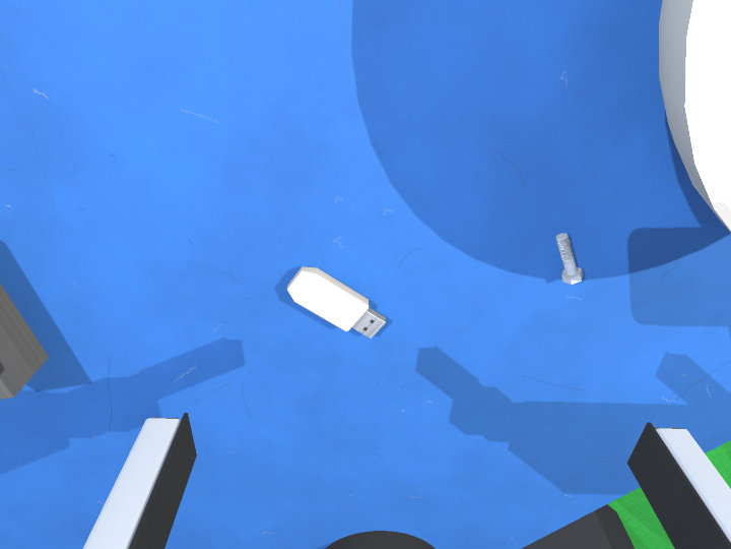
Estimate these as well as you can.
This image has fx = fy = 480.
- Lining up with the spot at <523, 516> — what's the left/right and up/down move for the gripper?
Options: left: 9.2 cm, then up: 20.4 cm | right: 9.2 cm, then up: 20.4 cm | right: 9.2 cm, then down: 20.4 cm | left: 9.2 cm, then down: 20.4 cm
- right: 9.2 cm, then down: 20.4 cm
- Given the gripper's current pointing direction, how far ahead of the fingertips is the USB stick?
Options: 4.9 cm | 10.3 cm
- 10.3 cm
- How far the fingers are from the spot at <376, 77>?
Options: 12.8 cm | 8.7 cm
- 12.8 cm
